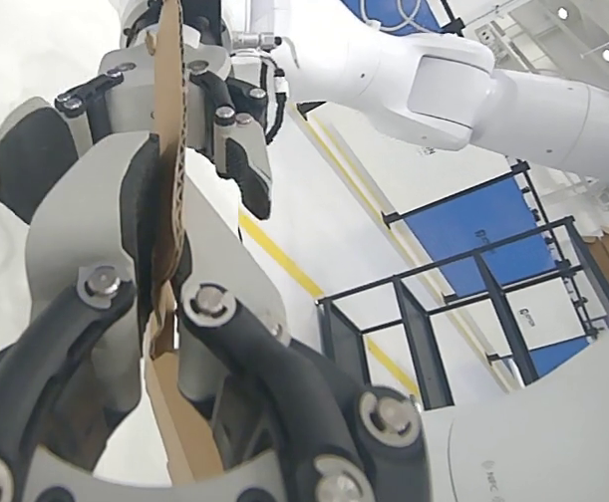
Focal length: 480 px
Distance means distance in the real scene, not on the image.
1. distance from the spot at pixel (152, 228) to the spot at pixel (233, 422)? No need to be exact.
5 centimeters
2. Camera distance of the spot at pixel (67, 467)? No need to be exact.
6 centimeters
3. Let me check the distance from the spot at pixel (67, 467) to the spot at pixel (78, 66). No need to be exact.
50 centimeters
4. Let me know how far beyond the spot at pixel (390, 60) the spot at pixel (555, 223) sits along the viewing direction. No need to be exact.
164 centimeters
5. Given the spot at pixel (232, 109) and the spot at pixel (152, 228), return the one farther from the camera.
the spot at pixel (232, 109)
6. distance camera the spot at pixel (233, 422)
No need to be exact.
9 centimeters
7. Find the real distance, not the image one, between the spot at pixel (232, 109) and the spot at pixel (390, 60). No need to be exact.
28 centimeters
